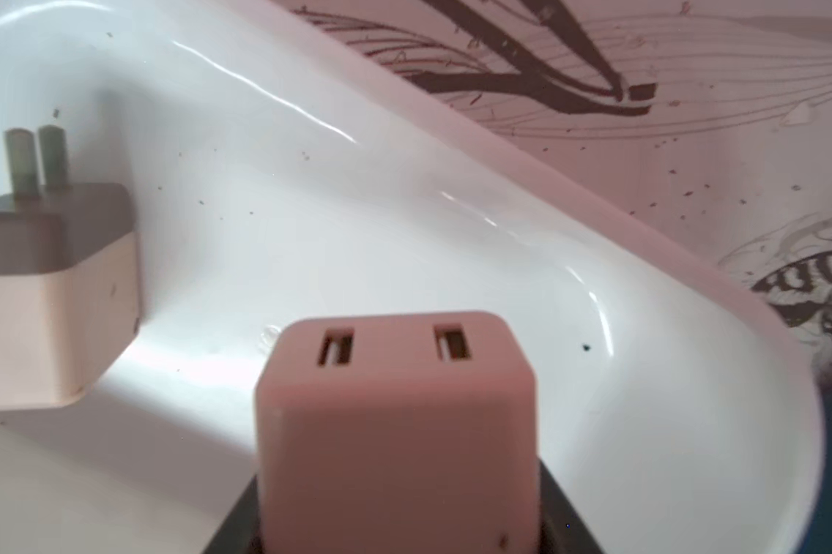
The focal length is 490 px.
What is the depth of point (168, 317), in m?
0.159
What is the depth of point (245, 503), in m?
0.081
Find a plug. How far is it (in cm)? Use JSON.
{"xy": [395, 404], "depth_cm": 6.7}
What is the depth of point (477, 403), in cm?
6.8
